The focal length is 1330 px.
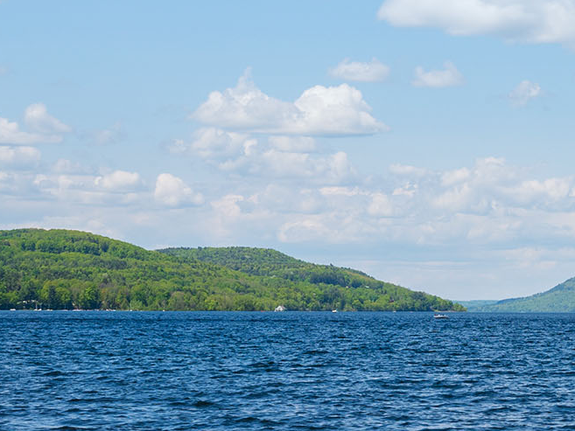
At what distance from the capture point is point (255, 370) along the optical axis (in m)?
70.8

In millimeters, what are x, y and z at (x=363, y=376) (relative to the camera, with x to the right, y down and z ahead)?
(3705, 7730, 64385)

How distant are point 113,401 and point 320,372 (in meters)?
20.4

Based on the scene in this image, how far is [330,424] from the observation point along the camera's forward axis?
1534 inches

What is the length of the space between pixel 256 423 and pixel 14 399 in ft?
42.7

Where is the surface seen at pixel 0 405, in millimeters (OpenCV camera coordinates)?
(-9349, 6337, 47094)

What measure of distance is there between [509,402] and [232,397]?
34.9 ft

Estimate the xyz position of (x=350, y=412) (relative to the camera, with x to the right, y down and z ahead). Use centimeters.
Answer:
(206, 632, 4315)

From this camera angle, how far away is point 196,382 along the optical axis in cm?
6029

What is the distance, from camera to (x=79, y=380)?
202 ft

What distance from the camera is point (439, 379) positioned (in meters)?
61.0

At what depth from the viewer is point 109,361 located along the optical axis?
8160 centimetres

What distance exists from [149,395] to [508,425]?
1806 cm

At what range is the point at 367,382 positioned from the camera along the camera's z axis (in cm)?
5926

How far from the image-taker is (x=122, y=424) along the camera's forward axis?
39808 mm

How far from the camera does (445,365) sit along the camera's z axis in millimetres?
75302
